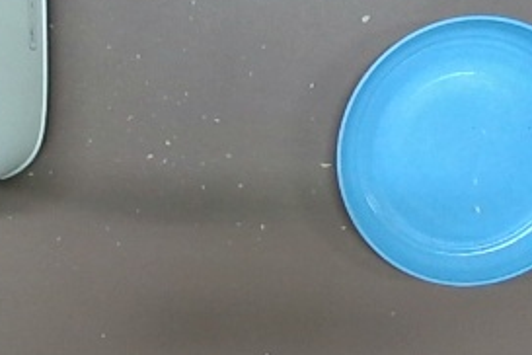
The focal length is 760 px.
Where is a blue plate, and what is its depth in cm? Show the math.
Position in the image: (474, 123)
Edges: (472, 16), (472, 283)
Size in the image = 283 − 16 = 267 px
Physical size ≈ 19.7 cm
Depth = focal length × physical size ÷ size in the image = 760 × 19.7 ÷ 267 = 56.1 cm
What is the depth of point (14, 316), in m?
0.605
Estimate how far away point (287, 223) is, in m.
0.586
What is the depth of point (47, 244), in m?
0.589
